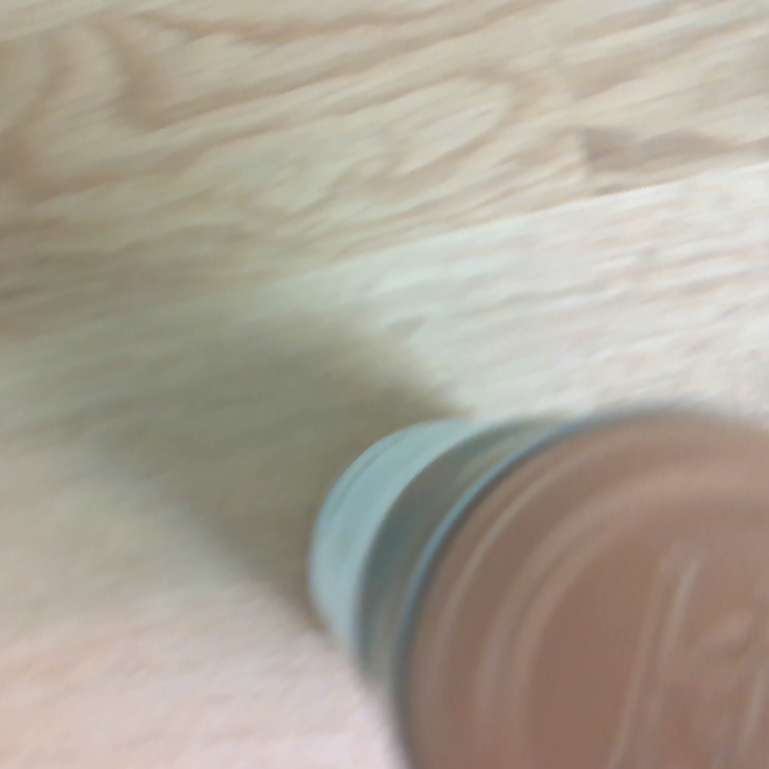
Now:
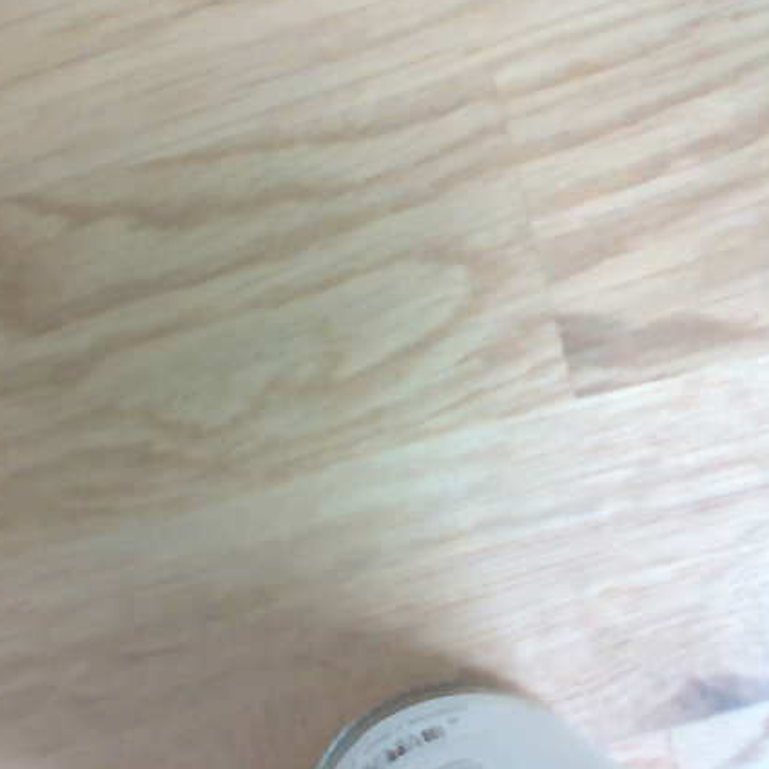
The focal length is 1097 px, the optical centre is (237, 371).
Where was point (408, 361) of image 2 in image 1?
[457, 163]
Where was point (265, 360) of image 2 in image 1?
[338, 158]
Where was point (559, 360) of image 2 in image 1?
[580, 165]
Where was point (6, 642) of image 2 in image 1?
[119, 384]
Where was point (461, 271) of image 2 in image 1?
[503, 88]
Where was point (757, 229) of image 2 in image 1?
[744, 64]
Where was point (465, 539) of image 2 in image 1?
[497, 312]
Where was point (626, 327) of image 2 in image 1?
[635, 141]
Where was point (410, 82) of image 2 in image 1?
out of view
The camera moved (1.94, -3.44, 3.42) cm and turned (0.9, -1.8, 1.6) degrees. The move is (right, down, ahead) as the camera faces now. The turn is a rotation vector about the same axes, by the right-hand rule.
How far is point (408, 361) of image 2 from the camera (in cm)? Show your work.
Match in image 1: (457, 163)
Lens distortion: small
Without the rotation = (457, 163) rotated by (-0.9, 1.8, -1.6) degrees = (487, 173)
Parallax in y = 173 − 361 = -188 px
Pixels from centre = 173 − 371 = -198 px
Depth = (focal length × move down − pixels from centre × move ahead) ÷ parallax = (1097 × (-3.44) − (-198) × 3.42) ÷ (-188) = (-3773.68 − (-677.16)) ÷ (-188) = -3096.52 ÷ (-188) = 16.5 cm
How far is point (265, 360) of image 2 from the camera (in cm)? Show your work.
Match in image 1: (338, 158)
Lens distortion: small
Without the rotation = (338, 158) rotated by (-0.9, 1.8, -1.6) degrees = (367, 172)
Parallax in y = 172 − 360 = -188 px
Pixels from centre = 172 − 371 = -199 px
Depth = (focal length × move down − pixels from centre × move ahead) ÷ parallax = (1097 × (-3.44) − (-199) × 3.42) ÷ (-188) = (-3773.68 − (-680.58)) ÷ (-188) = -3093.1 ÷ (-188) = 16.5 cm
